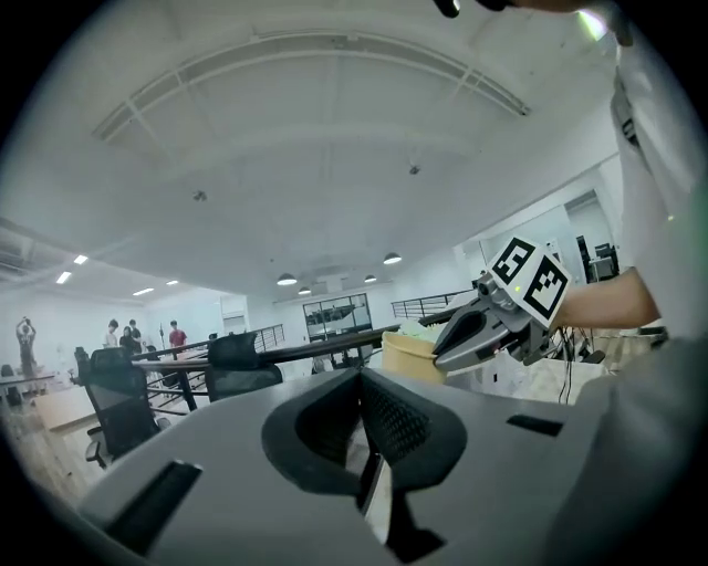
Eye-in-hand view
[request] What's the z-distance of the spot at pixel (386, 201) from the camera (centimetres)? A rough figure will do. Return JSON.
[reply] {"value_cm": 331}
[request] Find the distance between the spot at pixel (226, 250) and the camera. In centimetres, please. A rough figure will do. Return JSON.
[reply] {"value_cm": 335}
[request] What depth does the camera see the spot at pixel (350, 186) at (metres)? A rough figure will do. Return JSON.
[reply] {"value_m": 2.84}
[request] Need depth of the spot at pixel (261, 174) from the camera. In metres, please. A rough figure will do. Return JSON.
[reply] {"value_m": 2.18}
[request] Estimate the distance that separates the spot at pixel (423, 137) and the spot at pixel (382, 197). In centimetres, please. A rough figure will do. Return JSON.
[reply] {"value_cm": 138}
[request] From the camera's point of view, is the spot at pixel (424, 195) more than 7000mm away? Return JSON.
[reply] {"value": false}
